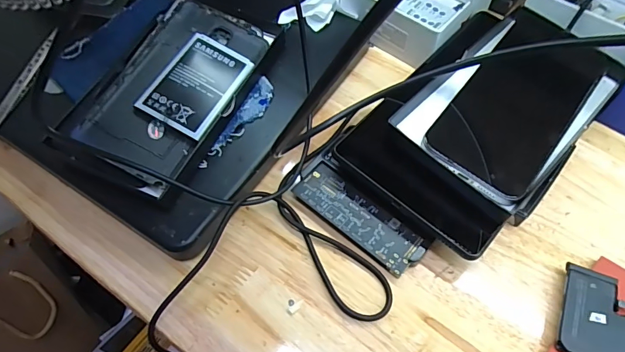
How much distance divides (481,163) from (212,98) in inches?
8.69

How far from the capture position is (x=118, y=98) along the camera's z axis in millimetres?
296

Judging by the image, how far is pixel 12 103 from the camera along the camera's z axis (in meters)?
0.329

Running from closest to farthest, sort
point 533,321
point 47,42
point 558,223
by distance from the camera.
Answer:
point 533,321 → point 558,223 → point 47,42

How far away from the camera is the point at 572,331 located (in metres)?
0.238

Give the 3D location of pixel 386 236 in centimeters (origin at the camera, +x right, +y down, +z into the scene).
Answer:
(5.1, 4.2, 27.9)

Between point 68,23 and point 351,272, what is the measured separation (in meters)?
0.311

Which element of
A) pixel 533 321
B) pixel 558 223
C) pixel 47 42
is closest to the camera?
pixel 533 321

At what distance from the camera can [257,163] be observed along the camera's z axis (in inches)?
11.92

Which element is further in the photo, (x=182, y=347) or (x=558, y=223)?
(x=558, y=223)

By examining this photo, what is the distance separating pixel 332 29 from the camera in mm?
377

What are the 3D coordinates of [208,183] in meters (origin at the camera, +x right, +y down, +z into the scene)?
(-0.074, 0.006, 0.290)

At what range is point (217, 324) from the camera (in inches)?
10.28

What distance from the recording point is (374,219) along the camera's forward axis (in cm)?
28.5

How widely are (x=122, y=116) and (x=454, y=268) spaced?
0.828 feet

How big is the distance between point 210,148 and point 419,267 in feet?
0.565

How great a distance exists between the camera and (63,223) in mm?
308

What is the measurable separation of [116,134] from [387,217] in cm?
19.5

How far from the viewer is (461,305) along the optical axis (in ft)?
0.856

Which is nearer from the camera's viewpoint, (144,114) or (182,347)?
(182,347)

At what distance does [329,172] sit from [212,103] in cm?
9.8

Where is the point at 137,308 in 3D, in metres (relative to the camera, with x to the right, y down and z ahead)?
(-0.118, 0.090, 0.271)

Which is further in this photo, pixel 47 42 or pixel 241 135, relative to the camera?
pixel 47 42
